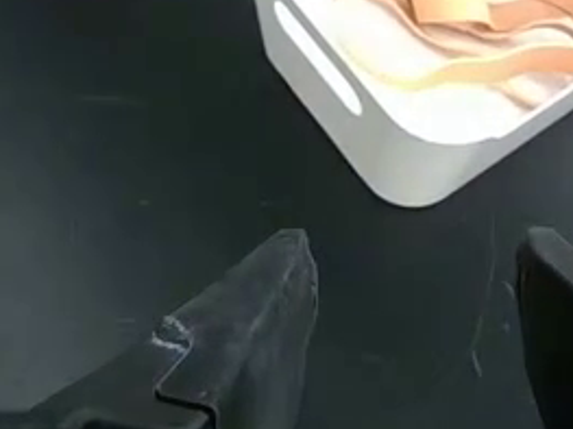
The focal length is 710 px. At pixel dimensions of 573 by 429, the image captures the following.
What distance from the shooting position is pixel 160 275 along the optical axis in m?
0.302

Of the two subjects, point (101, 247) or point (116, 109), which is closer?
point (101, 247)

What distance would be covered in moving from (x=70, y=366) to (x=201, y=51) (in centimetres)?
15.4

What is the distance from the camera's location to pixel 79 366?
0.288 meters

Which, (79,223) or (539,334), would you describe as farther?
(79,223)

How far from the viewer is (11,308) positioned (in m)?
0.296

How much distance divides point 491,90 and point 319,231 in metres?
0.108

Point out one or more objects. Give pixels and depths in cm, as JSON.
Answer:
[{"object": "white basket", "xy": [317, 64], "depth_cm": 27.9}]

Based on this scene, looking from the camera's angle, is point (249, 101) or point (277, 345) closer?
point (277, 345)

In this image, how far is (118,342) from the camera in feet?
0.955

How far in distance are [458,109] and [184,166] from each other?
0.128 metres

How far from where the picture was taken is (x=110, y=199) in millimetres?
314

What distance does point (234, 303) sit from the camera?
0.260 ft

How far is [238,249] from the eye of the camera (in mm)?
307

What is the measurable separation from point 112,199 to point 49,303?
0.049m

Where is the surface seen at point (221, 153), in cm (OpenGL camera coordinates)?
(-2.9, 2.8, -32.3)

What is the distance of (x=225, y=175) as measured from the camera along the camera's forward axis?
12.57 inches

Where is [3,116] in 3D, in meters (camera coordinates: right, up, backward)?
(-0.126, 0.045, -0.328)
